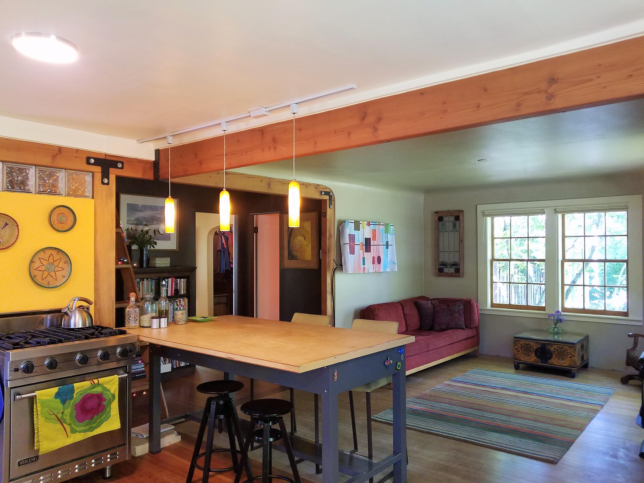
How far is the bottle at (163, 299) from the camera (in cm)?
378.2
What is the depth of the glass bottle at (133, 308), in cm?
362.9
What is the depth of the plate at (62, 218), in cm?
357.9
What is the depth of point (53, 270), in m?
3.472
